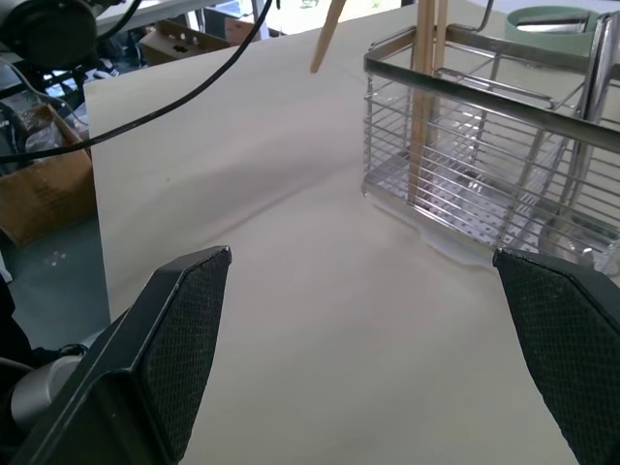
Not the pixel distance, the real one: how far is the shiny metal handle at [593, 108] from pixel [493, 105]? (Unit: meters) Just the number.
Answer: 0.085
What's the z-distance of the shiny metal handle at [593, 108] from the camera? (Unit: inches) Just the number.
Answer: 9.7
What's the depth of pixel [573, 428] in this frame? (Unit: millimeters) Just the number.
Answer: 70
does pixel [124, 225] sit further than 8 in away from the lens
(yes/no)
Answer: yes
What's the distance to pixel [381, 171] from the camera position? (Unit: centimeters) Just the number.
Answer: 36.7
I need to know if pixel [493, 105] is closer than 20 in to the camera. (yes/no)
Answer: yes
